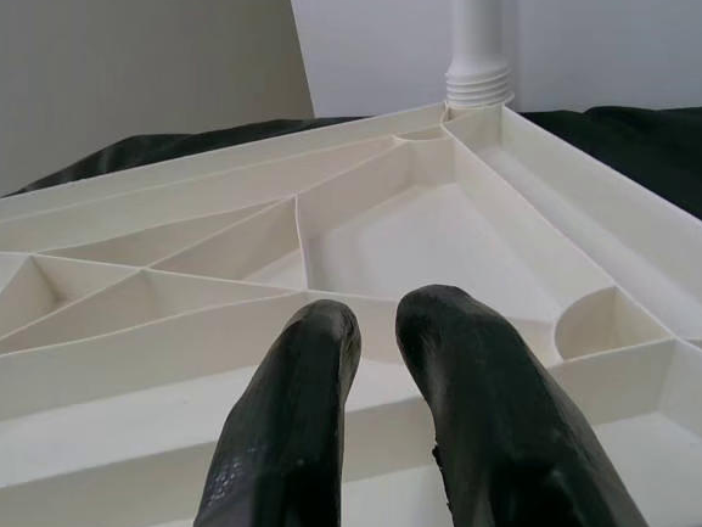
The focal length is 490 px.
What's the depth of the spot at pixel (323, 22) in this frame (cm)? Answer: It's 48.2 cm away.
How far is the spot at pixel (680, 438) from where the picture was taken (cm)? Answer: About 12.7 cm from the camera.
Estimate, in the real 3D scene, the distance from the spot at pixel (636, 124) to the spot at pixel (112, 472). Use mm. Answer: It's about 415 mm.
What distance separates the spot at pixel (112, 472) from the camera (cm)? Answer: Depth: 12.7 cm.
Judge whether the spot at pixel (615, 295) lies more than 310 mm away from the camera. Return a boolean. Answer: False
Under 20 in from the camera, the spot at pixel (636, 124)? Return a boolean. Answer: True
